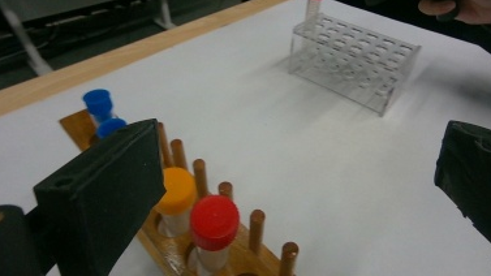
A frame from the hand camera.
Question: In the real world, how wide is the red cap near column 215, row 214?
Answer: Approx. 19 mm

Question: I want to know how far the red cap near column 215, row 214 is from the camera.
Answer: Approx. 118 mm

